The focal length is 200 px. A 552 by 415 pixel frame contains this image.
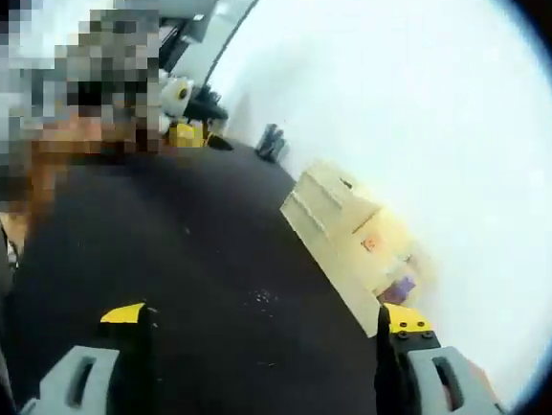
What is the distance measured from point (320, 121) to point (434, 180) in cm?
45.4

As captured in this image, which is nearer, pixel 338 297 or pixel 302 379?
pixel 302 379

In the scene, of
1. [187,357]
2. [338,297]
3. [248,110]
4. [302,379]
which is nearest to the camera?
[187,357]

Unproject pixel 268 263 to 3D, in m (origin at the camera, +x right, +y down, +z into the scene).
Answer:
(-0.012, 0.088, 0.313)

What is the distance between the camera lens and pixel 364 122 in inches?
21.59

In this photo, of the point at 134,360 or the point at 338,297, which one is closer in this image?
the point at 134,360

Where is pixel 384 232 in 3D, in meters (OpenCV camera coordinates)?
(0.234, 0.052, 0.391)

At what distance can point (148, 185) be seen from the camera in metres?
0.305

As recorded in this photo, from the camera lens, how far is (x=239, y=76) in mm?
1303

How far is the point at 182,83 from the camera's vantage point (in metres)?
0.286

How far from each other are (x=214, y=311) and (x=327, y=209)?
0.271 meters

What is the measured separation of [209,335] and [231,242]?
0.161m

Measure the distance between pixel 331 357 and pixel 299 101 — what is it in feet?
2.846

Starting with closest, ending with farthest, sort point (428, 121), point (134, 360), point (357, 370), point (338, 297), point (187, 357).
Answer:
point (134, 360), point (187, 357), point (357, 370), point (338, 297), point (428, 121)

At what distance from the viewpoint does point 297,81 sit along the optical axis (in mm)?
806

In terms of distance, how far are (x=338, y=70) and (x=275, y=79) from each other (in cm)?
43.1

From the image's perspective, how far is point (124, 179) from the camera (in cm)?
27.9

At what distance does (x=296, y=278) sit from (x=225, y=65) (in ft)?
6.873

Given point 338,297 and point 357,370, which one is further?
point 338,297

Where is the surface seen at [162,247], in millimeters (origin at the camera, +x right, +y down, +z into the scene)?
(-146, 51, 226)

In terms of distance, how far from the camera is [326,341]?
0.751ft

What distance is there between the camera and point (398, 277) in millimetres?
345

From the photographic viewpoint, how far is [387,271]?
1.158 feet
